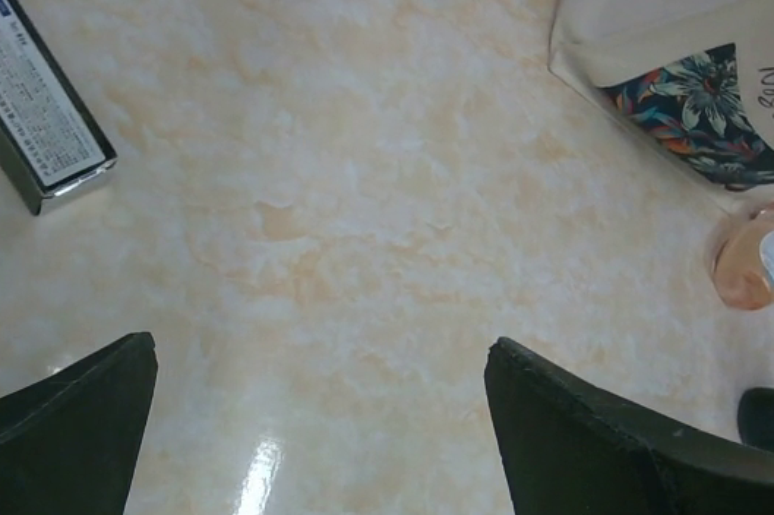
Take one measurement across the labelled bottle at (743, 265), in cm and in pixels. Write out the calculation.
Actual span ~ 10.5 cm
Edge pixels: (743, 223), (743, 309)
Span in pixels = 309 - 223 = 86 px
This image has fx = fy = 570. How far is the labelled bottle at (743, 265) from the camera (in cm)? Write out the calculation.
Distance from the camera = focal length * actual span / span in pixels = 570 * 10.5 / 86 = 69.6 cm
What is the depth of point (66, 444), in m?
0.099
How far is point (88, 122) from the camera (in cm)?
31.7
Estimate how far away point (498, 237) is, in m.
0.510
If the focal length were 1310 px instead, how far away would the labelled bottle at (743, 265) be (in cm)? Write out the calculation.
Distance from the camera = focal length * actual span / span in pixels = 1310 * 10.5 / 86 = 159.9 cm
